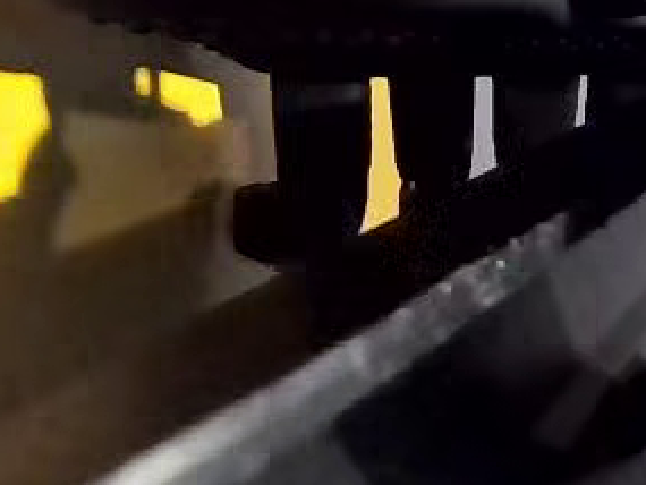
is the camera less than 9 cm away from the spot at pixel 232,436
(Y/N)
=> Y
Next: the spot at pixel 80,5 or the spot at pixel 223,109, which is closer to the camera? Tell me briefly.
=> That would be the spot at pixel 80,5.
Give me the range from the camera to the spot at pixel 35,14. (Unit: cm) Tell me briefly.
=> About 11.1 cm.
Which object has the greater depth, the spot at pixel 608,44 or the spot at pixel 177,137? Tell me briefly.
=> I'd go with the spot at pixel 177,137.
What's the camera depth reading for the spot at pixel 640,46? (Unit: cm) Tell me briefly.
=> It's about 6.7 cm away.
